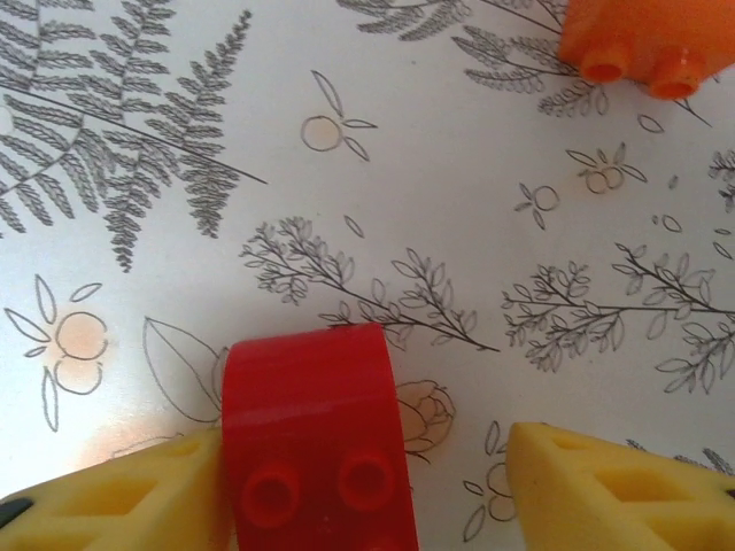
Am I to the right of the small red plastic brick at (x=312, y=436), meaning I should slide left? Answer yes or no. yes
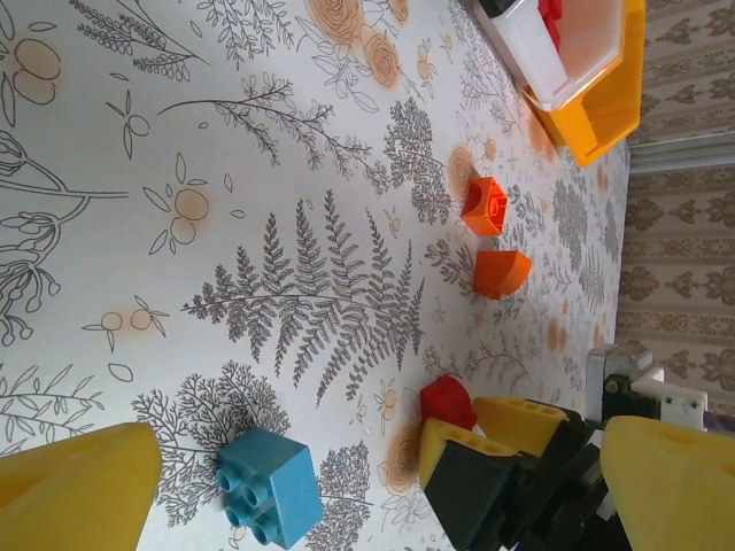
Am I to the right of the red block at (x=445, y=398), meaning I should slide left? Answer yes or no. no
